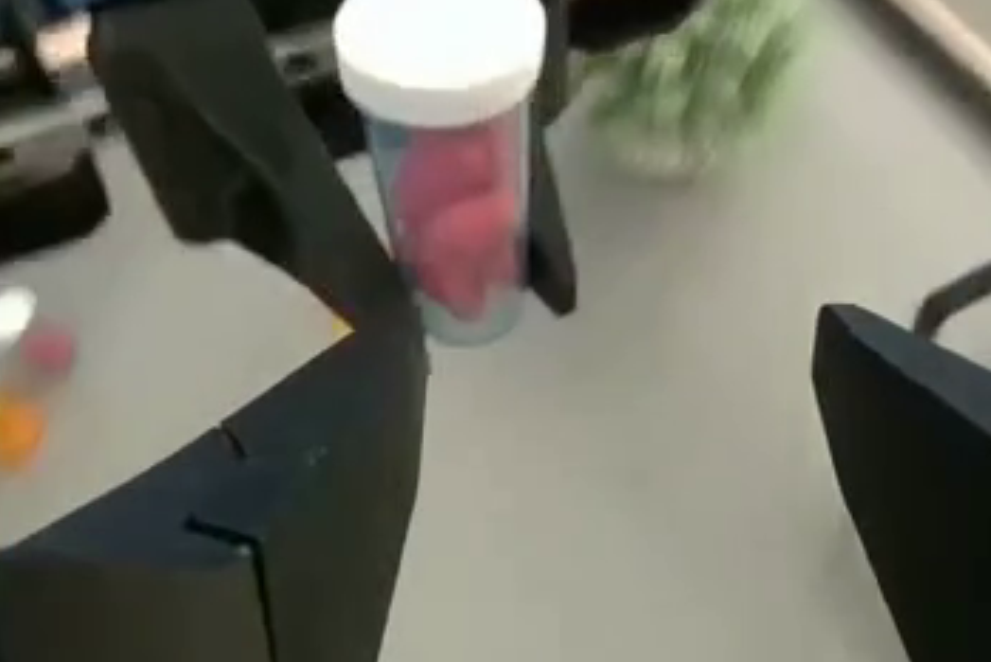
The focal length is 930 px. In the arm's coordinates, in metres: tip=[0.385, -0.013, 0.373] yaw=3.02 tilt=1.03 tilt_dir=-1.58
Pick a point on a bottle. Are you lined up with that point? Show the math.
Bottle: at (452, 146)
Where the gripper would land, going straight down: below the picture
Offset right in the picture ≈ -0.020 m
Offset up in the picture ≈ 0.023 m
Picture right, in the arm's axes = (cos(yaw), sin(yaw)) = (cos(3.02), sin(3.02)) = (-0.993, 0.121)
Picture up, in the arm's axes = (-sin(yaw), cos(yaw)) = (-0.121, -0.993)
Move = offset right * picture right + offset up * picture up = -0.020 * (-0.993, 0.121) + 0.023 * (-0.121, -0.993) = (0.017, -0.025) m
New position = tip + move = (0.385, -0.013) + (0.017, -0.025) = (0.402, -0.038) m
Length of the move = sqrt(0.017^2 + (-0.025)^2) = 0.030 m
Lined up (within 0.02 m)? 0.030 >= 0.02, so no
